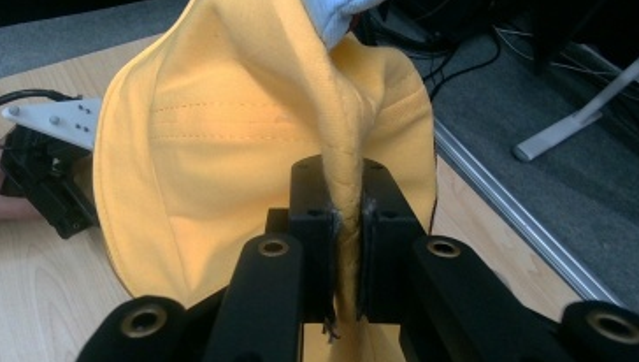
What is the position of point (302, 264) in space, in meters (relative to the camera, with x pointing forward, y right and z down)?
(0.068, -0.003, 0.015)

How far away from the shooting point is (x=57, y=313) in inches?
13.45

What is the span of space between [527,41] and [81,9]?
1895 mm

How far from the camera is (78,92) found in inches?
18.81

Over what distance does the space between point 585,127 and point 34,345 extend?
5.994 ft

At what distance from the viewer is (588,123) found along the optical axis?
1.511 m

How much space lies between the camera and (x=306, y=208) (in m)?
0.082

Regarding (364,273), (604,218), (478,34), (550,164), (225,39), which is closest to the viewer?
(364,273)

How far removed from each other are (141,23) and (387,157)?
4.867ft

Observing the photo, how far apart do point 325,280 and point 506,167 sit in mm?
1440

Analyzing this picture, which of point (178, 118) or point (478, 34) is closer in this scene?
point (178, 118)

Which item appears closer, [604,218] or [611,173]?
[604,218]

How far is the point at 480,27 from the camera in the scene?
5.669 feet

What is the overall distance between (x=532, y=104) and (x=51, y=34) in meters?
1.820

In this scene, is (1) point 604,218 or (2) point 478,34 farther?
(2) point 478,34

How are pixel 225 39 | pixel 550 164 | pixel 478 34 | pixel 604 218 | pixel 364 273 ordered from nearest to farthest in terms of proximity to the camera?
pixel 364 273, pixel 225 39, pixel 604 218, pixel 550 164, pixel 478 34

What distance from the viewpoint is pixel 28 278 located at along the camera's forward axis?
353mm

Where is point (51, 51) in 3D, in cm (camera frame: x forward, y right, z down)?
(120.3, -89.2, -43.0)

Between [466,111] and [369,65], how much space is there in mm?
1490

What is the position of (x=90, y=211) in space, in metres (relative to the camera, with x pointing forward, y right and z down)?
(0.346, -0.216, 0.029)

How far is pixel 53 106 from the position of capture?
0.294m

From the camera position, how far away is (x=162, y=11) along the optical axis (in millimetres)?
1390

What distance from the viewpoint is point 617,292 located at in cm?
117.6
